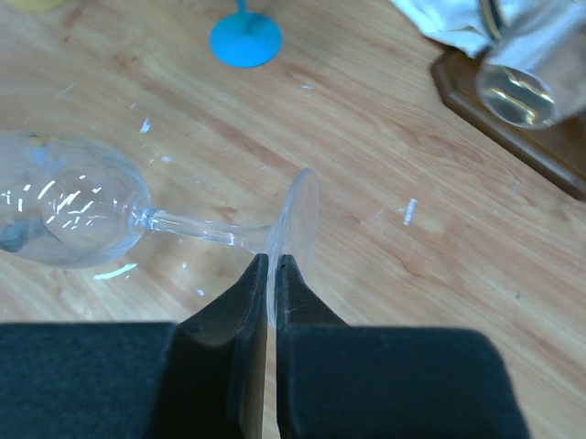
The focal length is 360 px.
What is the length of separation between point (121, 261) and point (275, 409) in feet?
0.544

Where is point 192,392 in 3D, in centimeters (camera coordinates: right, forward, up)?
(-1.2, 4.2, -2.1)

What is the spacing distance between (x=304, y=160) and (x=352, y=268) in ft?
0.346

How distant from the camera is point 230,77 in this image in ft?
1.158

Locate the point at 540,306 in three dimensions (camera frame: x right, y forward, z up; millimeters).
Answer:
(199, 280, -71)

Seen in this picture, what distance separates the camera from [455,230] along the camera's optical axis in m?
0.301

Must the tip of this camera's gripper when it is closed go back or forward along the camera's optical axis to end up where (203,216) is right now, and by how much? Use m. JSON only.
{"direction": "forward", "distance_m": 0.153}

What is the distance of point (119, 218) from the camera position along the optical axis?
164 millimetres

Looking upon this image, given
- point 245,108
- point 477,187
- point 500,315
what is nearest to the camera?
point 500,315

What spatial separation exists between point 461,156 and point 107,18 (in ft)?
1.281

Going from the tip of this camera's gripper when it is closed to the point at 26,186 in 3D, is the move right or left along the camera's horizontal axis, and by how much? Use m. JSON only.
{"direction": "left", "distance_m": 0.111}

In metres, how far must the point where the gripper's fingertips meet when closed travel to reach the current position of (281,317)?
0.066

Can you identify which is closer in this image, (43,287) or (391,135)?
(43,287)

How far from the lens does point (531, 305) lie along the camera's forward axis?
0.918ft

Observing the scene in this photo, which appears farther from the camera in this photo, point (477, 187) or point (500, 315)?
point (477, 187)

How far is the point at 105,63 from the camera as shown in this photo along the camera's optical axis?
35.7 centimetres

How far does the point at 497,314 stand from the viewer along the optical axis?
278 mm

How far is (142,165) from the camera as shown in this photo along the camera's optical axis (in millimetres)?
318

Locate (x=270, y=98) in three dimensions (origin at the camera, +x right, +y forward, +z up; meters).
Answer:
(-0.019, 0.345, 0.115)

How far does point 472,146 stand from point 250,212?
0.215 m

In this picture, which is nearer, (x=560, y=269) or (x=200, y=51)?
(x=560, y=269)

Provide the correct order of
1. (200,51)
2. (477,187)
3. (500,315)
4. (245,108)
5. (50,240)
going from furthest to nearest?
(200,51) → (245,108) → (477,187) → (500,315) → (50,240)

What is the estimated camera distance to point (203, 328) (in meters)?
0.073

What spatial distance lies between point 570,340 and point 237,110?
0.338m

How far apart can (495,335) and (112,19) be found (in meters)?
0.475

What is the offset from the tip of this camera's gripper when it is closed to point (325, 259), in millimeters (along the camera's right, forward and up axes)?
(35, 142, -15)

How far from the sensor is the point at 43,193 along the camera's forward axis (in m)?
0.157
